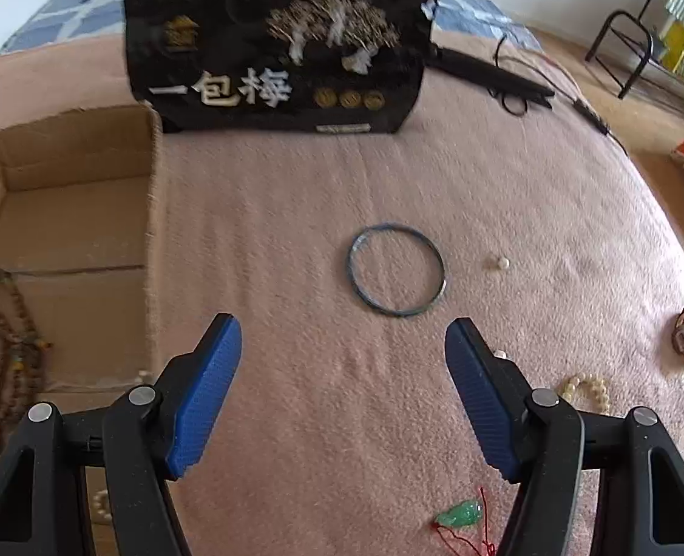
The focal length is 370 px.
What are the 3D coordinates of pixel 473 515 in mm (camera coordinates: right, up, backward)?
(78, -147, -183)

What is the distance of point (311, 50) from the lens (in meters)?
0.237

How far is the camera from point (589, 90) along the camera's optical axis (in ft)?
3.919

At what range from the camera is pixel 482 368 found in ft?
0.300

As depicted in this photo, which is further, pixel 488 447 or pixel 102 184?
pixel 102 184

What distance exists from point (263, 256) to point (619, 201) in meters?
0.393

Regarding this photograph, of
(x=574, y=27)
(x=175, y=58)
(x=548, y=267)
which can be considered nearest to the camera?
(x=175, y=58)

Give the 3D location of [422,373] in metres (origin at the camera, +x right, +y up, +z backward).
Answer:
(0.049, -0.059, -0.222)

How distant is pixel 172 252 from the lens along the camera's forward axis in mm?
229

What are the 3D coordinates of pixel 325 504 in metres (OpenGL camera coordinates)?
(-0.009, -0.125, -0.178)

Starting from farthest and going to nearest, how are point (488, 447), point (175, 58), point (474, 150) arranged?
point (474, 150) → point (175, 58) → point (488, 447)

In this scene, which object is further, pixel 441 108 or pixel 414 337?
pixel 441 108

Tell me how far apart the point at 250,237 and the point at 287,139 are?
0.327 ft

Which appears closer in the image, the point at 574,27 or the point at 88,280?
the point at 88,280

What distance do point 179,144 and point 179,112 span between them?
0.027 metres

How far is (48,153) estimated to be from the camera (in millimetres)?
204

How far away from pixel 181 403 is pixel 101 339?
6.24 inches

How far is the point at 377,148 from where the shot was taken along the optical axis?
306 millimetres

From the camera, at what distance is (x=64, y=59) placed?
298 millimetres

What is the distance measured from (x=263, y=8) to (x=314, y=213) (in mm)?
153

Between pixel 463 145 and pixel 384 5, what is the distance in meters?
0.161

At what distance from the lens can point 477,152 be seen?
33.0 cm

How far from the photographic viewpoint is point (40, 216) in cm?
21.2
